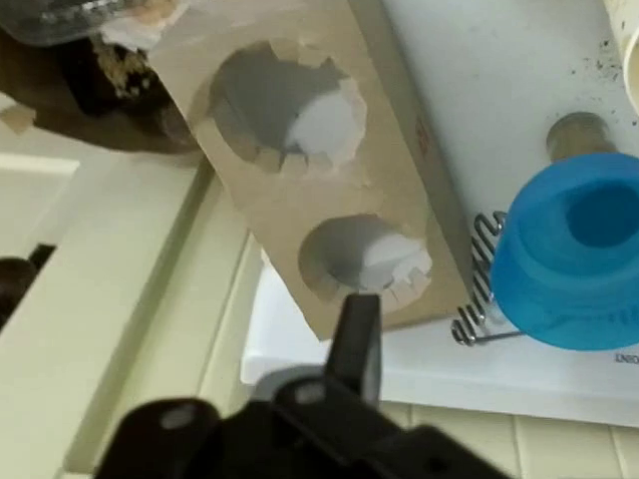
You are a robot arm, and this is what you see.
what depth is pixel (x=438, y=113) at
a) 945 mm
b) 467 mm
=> b) 467 mm
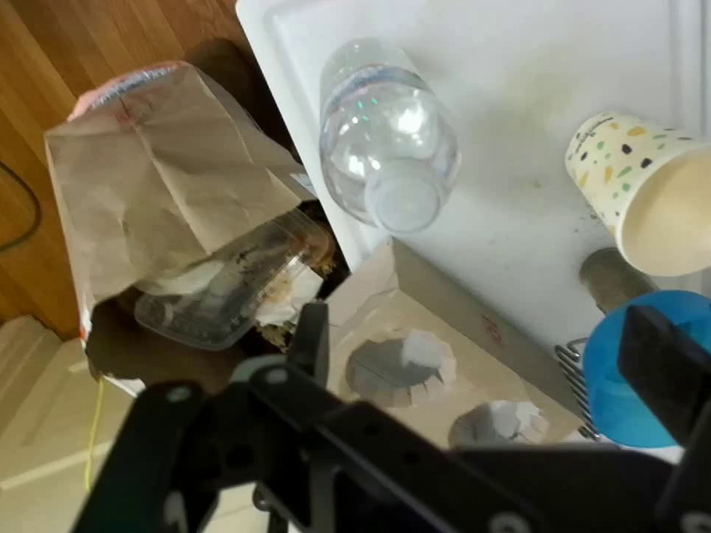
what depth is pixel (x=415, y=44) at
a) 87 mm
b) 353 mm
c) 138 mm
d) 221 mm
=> b) 353 mm
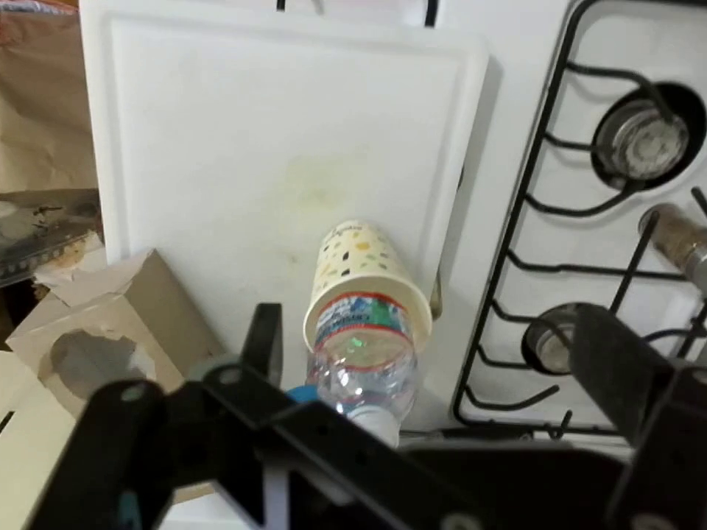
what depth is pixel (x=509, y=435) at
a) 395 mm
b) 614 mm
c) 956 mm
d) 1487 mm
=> b) 614 mm
